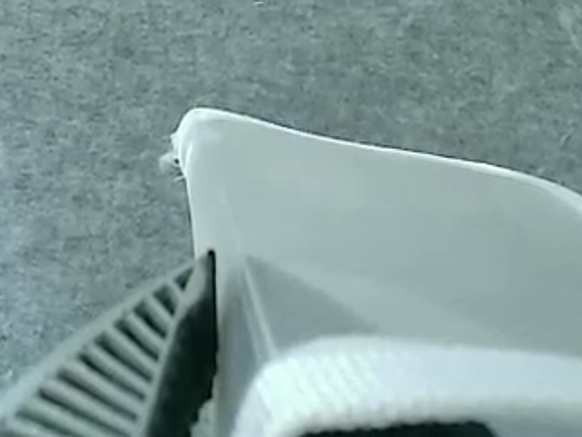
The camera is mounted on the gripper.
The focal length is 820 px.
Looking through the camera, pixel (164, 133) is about 12.4 inches away.
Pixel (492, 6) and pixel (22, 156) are 8.0 inches apart.
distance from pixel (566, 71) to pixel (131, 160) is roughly 7.1 inches
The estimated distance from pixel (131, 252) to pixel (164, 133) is 2.0 inches.
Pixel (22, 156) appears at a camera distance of 12.2 inches.
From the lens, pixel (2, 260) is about 11.5 inches away.
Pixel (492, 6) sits 13.6 inches from the camera.
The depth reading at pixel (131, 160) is 12.2 inches.
